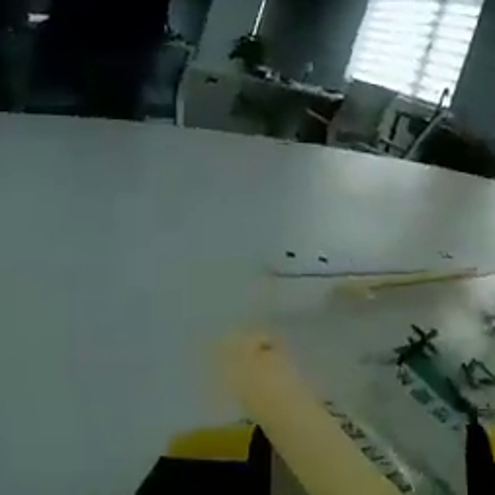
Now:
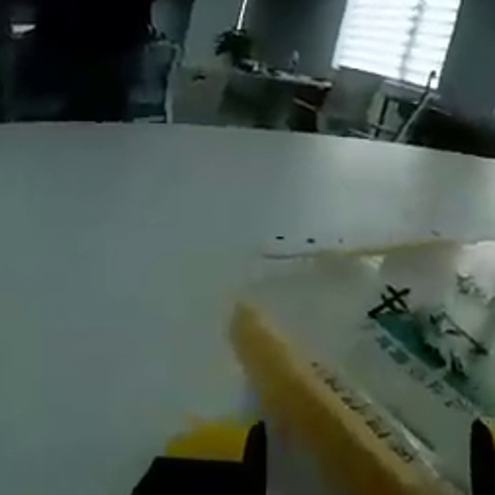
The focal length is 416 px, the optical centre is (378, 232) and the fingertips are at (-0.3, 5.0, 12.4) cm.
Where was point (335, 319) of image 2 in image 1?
[349, 354]
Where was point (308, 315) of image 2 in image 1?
[321, 349]
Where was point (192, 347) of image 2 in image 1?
[195, 368]
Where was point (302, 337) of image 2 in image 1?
[312, 371]
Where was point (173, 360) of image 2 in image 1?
[174, 381]
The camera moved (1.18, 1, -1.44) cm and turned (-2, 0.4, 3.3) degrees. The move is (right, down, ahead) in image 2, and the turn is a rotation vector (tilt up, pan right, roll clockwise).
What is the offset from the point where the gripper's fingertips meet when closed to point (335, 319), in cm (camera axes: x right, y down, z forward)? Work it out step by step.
Match in image 1: (349, 354)
Lens distortion: too large to triangulate
Estimated depth ≈ 16.4 cm
Right of the camera = (x − centre x) × depth / focal length = (335 − 378) × 16.4 / 416 = -1.7 cm
Down from the camera = (y − centre y) × depth / focal length = (319 − 232) × 16.4 / 416 = 3.4 cm
Offset = (right, down, depth) − fingertips = (-1.7, 3.4, 16.4) − (-0.3, 5.0, 12.4) = (-1.4, -1.6, 4.0) cm
Would closing now pinch that exact spot? no
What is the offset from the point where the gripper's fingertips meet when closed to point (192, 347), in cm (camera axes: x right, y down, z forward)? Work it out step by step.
Match in image 1: (195, 368)
Lens distortion: too large to triangulate
Estimated depth ≈ 25.5 cm
Right of the camera ≈ -12.6 cm
Down from the camera ≈ 7.8 cm
Offset = (right, down, depth) − fingertips = (-12.6, 7.8, 25.5) − (-0.3, 5.0, 12.4) = (-12.3, 2.8, 13.1) cm
Would closing now pinch that exact spot? no
